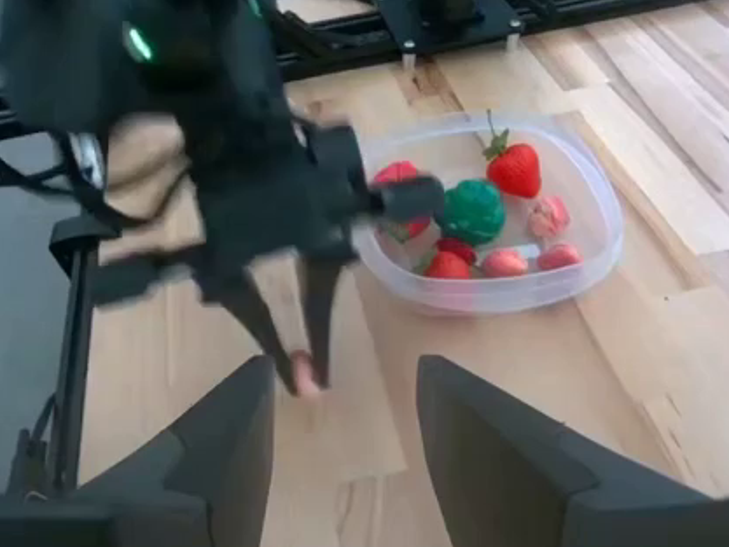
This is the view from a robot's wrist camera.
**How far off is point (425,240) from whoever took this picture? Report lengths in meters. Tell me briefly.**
Roughly 0.418 m.

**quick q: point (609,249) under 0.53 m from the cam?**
yes

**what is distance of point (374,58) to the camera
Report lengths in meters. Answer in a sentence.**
Its depth is about 0.584 m.

